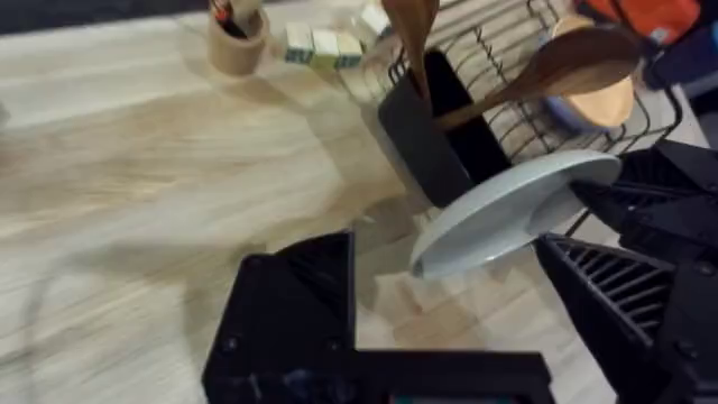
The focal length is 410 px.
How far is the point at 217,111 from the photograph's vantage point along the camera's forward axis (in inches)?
17.31

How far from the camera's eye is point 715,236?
0.890 feet

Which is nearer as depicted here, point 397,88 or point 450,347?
point 397,88

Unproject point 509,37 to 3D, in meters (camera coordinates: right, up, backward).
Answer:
(0.244, 0.266, -0.646)

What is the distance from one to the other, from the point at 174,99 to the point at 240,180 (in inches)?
4.22

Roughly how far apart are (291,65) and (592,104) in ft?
1.499

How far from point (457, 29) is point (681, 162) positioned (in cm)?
38.6

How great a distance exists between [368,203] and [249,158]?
145mm

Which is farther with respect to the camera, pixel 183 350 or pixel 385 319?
pixel 385 319

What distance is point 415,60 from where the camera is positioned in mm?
376

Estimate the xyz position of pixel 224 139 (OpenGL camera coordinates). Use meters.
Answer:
(-0.140, 0.071, -0.436)

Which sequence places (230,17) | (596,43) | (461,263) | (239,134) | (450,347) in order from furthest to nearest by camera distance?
(450,347), (239,134), (230,17), (461,263), (596,43)

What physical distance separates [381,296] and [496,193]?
0.241 metres

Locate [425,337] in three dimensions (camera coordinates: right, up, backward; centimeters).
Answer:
(8.2, -15.3, -47.5)

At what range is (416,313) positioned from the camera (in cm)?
47.8

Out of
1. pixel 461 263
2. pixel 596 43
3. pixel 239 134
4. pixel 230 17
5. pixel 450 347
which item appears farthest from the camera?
pixel 450 347

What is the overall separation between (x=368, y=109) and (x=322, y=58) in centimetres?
8.2

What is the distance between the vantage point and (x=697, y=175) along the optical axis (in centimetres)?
29.5

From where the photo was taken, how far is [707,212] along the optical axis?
277 millimetres

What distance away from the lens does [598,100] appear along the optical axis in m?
0.627

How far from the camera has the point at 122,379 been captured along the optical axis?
355 mm

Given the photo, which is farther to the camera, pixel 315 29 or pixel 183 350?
pixel 315 29

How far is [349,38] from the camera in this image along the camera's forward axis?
493 mm
